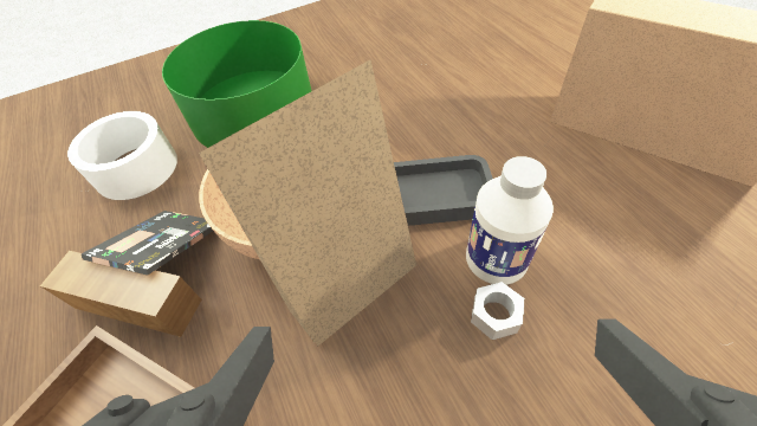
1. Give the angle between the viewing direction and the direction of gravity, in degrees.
~37°.
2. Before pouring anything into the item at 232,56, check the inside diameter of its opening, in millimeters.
~160 millimetres.
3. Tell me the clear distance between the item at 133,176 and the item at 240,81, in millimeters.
~30 millimetres.
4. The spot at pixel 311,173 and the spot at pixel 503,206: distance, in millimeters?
~142 millimetres.
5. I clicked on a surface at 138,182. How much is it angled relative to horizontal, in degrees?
~90°.
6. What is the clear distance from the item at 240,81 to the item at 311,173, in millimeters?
~191 millimetres.
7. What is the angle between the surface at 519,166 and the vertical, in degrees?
~90°.
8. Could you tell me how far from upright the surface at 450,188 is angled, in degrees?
~90°.
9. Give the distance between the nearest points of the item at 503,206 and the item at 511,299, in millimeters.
~8 millimetres.
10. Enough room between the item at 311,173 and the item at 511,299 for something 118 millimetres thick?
No.
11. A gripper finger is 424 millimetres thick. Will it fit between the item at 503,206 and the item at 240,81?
No.
